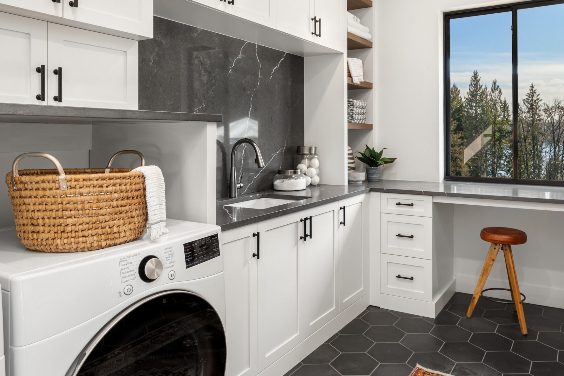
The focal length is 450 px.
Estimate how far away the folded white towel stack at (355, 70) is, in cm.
339.3
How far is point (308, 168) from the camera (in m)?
3.19
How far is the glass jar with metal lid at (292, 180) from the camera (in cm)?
291.4
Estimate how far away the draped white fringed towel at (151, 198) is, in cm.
138.3
